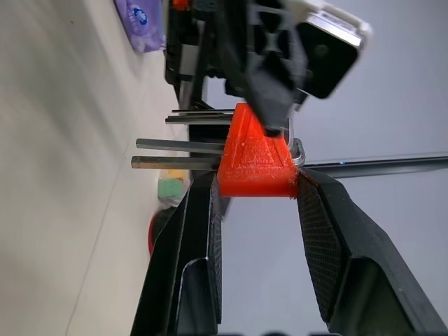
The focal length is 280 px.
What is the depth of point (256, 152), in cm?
10.9
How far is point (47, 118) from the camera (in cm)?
26.5
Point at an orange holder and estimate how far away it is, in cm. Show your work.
Location: (255, 158)
Edge pixels: (223, 150), (290, 150)
Span in the image = 290 − 223 = 67 px
True span ≈ 2.7 cm
Distance = focal length × true span ÷ span in the image = 280 × 2.7 ÷ 67 = 11.3 cm
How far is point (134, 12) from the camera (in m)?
0.447
